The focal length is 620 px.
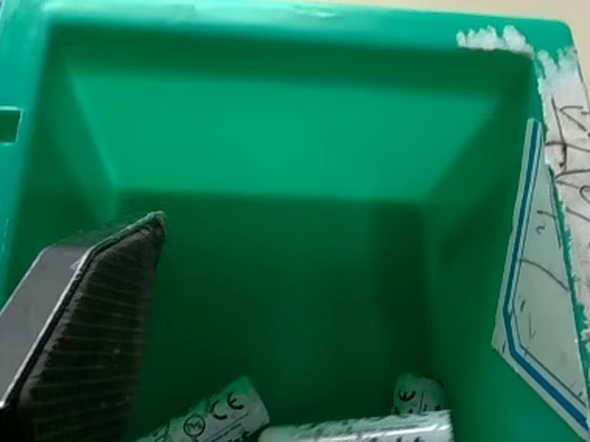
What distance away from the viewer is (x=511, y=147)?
143 millimetres

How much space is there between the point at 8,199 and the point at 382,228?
11.8 cm

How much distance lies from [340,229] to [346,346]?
37mm

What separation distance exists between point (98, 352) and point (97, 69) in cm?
8.4

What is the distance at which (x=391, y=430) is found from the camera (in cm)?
15.7

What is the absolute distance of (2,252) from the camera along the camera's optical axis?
10.7 cm

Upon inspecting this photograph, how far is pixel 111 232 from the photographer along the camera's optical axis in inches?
3.29

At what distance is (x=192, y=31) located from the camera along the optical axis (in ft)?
0.421

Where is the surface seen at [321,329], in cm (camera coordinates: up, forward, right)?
(-3.2, 18.4, 0.8)

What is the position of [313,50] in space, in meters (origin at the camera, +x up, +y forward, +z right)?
(0.037, 0.133, 0.004)

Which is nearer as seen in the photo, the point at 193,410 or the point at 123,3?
the point at 123,3

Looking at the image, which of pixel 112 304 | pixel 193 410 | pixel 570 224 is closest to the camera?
pixel 112 304

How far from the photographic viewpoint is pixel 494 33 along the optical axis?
135mm

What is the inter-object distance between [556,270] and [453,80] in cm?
5.0

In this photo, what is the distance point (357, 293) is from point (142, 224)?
0.354 ft

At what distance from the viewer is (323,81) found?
5.60 inches

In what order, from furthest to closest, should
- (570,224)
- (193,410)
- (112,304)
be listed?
(193,410), (570,224), (112,304)

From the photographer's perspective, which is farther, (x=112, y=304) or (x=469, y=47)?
(x=469, y=47)

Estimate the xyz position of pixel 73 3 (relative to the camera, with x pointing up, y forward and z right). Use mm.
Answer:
(46, 126, -47)

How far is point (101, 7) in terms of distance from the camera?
12.6 centimetres

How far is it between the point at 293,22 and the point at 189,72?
27mm

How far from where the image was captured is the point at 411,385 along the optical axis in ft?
0.567
